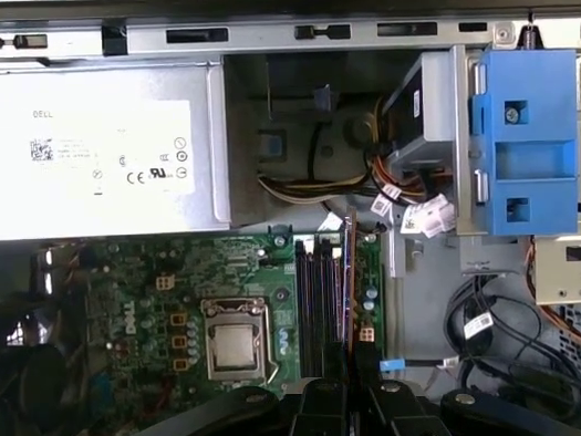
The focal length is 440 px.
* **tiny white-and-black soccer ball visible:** No
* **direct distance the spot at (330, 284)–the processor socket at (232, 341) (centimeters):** 9.0
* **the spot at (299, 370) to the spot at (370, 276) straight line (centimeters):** 9.6
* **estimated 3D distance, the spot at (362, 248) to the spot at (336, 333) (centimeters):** 7.1
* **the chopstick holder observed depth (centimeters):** Not in frame
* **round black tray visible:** No
